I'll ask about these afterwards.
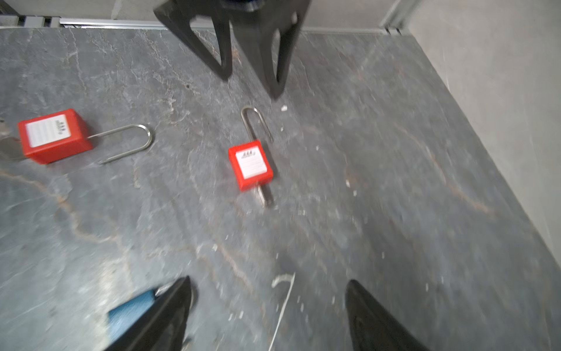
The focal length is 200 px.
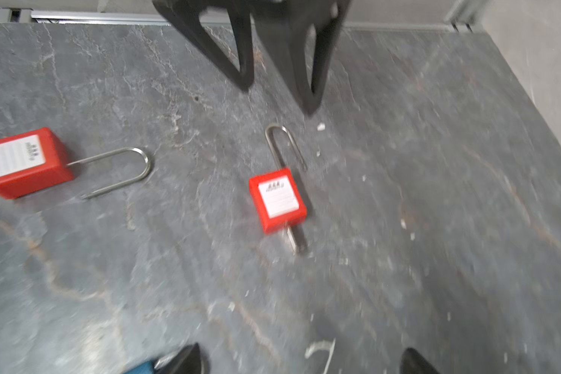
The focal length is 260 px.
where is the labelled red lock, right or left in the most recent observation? left
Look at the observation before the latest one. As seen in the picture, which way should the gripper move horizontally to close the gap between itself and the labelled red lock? left
